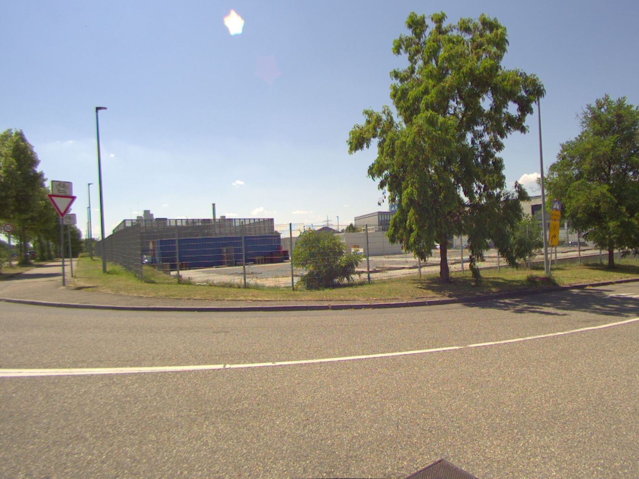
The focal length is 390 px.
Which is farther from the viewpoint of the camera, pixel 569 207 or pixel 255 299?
pixel 569 207

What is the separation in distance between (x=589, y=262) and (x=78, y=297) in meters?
26.9

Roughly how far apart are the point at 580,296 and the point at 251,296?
10.2 metres

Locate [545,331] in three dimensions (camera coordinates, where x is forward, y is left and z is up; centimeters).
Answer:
(722, -433, -168)

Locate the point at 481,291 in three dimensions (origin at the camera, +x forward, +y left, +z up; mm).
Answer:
(12156, -5168, -1606)

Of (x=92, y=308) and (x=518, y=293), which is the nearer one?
(x=92, y=308)

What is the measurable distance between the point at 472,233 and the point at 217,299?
25.8 feet

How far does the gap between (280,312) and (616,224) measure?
58.3 feet

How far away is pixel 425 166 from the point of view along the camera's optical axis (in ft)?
36.7

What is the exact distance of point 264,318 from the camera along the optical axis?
29.5ft

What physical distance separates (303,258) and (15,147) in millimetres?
17072

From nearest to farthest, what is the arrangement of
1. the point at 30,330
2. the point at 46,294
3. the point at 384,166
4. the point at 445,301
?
1. the point at 30,330
2. the point at 445,301
3. the point at 384,166
4. the point at 46,294

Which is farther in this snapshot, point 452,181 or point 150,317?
point 452,181

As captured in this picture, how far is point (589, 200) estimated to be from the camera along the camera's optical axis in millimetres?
18980

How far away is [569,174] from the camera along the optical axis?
2065cm

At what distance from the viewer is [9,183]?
65.1 feet

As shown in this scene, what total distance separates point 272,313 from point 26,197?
17869 mm

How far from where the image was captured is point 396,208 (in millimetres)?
12829

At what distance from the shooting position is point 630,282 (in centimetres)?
1550

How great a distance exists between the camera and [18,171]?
20686 millimetres

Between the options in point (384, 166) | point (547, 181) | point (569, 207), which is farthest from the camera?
point (547, 181)

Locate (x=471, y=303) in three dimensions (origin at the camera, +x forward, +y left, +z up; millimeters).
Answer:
(10540, -4198, -1704)

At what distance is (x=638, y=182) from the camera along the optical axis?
17818mm
